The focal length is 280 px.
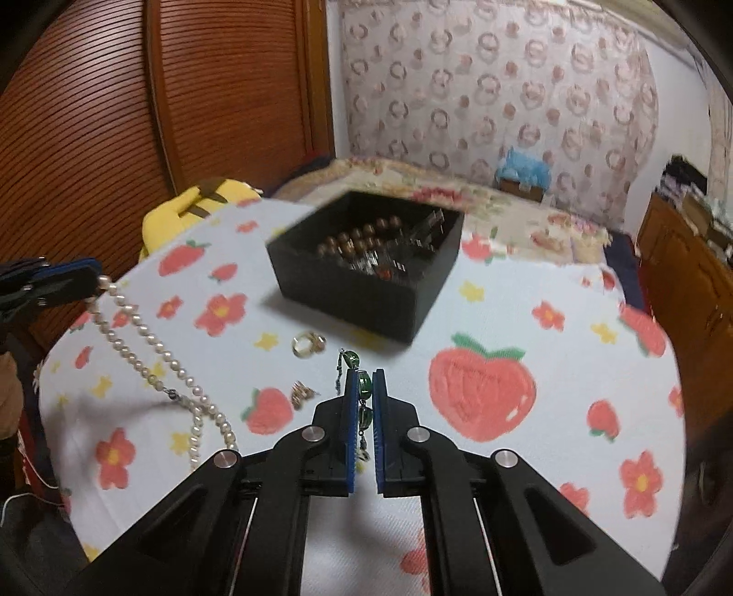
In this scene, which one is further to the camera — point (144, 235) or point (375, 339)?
point (144, 235)

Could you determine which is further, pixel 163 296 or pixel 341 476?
pixel 163 296

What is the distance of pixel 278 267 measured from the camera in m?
0.23

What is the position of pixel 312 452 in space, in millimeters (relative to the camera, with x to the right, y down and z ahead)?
(-15, 41, 73)

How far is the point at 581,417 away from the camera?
0.15 m

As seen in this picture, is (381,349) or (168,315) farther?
(168,315)

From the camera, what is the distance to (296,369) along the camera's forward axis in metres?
0.20

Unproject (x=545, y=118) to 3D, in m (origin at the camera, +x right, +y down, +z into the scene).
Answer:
(1.182, -1.243, 1.240)

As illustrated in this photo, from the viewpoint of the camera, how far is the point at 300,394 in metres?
0.18

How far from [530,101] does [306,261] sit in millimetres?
2000

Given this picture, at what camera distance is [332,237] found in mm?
286

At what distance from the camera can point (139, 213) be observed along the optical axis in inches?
25.89

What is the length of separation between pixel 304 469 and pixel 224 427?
0.407 feet

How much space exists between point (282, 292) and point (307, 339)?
58 mm

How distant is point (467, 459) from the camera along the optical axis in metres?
0.07

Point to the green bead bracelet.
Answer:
(364,384)

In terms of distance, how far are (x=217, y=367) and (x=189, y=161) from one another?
2.929 feet

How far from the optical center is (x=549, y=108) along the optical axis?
3.857 feet

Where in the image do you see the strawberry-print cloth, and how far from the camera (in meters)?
(549, 390), 0.167 meters
